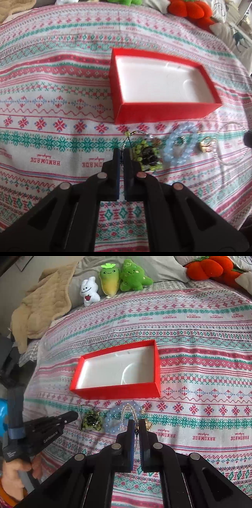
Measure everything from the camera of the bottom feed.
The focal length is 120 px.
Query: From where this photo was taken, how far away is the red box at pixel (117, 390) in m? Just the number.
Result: 0.203
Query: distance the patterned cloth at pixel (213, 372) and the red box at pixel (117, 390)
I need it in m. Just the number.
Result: 0.188
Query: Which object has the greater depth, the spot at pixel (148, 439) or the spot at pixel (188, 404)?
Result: spot at pixel (188, 404)
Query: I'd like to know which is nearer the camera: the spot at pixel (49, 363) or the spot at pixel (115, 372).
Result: spot at pixel (115, 372)
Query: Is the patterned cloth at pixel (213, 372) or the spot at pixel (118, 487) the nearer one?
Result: spot at pixel (118, 487)
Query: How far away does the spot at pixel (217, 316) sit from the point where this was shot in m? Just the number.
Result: 0.227
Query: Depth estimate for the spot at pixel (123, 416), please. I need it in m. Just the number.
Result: 0.219
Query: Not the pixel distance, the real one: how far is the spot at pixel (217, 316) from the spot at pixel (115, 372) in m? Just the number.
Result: 0.324
